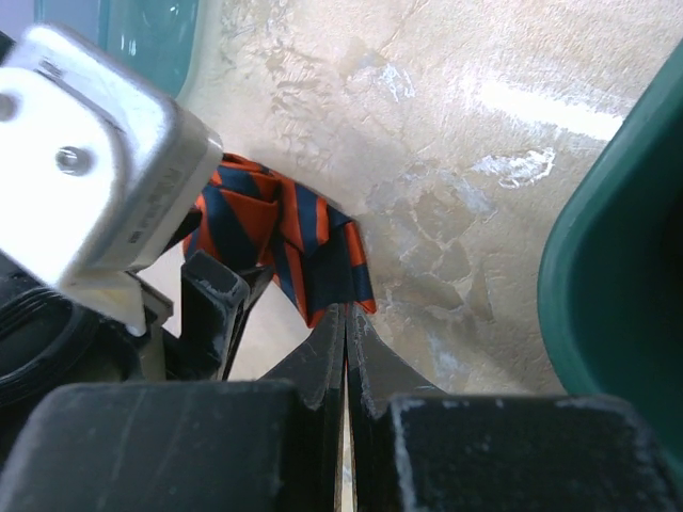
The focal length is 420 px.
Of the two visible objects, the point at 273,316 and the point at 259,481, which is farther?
the point at 273,316

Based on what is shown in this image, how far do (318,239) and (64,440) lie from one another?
0.194 metres

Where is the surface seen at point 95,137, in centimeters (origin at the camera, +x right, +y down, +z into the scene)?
(-4.9, -2.4, 7.9)

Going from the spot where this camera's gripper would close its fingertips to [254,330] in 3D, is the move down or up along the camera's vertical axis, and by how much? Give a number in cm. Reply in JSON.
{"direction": "down", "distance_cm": 3.1}

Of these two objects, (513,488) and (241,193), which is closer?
(513,488)

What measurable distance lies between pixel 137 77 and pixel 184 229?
16.4 cm

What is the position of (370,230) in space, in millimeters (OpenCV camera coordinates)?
(11, -16, 216)

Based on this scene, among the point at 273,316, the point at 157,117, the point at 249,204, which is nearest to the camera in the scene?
the point at 157,117

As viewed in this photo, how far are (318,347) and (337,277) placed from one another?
0.122 metres

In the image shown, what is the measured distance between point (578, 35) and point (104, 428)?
0.564 ft

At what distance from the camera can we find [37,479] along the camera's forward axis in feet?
0.096

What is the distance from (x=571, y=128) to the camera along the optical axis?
0.476 ft

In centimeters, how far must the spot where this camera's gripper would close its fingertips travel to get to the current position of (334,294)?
7.8

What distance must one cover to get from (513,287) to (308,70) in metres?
0.170

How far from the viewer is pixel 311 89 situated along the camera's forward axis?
243 mm

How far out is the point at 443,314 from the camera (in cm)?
18.8

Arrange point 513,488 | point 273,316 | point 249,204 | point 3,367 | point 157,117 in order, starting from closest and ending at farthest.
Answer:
point 513,488 < point 157,117 < point 3,367 < point 249,204 < point 273,316

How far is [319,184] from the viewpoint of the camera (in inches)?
9.56

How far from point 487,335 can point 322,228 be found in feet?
0.325

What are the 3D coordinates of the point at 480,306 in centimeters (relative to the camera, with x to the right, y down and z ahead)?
(5.4, 1.8, 17.4)

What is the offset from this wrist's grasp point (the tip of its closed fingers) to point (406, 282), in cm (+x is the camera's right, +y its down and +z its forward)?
(2.8, -0.9, 5.2)

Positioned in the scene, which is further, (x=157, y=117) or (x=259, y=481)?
(x=157, y=117)

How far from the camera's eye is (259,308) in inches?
11.65

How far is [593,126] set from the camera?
14.0 centimetres

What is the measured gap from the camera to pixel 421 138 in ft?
0.625

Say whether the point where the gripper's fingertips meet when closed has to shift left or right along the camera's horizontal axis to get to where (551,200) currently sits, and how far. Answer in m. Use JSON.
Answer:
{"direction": "right", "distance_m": 0.074}

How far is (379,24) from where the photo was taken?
20.4 cm
